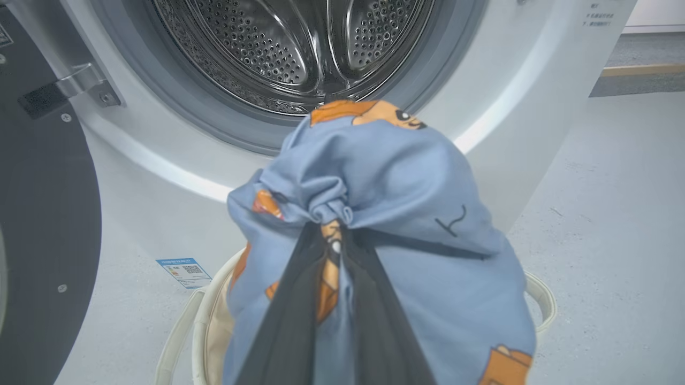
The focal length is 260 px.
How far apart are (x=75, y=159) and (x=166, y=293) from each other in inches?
16.47

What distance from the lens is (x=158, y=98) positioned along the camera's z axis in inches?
10.01

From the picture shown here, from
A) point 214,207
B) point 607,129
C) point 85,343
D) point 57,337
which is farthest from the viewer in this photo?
point 607,129

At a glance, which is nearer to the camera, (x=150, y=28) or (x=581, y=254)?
(x=150, y=28)

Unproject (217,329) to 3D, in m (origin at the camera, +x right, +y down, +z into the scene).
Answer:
(-0.137, 0.162, 0.294)

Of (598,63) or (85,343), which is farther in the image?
(85,343)

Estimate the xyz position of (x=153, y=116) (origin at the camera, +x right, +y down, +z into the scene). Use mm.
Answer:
(-189, -70, 265)

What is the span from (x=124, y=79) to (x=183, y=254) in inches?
10.93

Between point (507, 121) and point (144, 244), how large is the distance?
510 mm

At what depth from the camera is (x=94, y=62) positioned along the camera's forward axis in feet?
0.727

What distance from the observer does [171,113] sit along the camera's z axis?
0.877 feet

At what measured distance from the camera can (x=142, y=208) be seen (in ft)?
1.107

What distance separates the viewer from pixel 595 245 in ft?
1.755

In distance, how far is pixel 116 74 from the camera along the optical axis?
23.2 cm

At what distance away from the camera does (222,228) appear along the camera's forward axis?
1.222ft

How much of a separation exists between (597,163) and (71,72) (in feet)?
3.527

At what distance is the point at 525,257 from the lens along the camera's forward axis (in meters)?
0.527
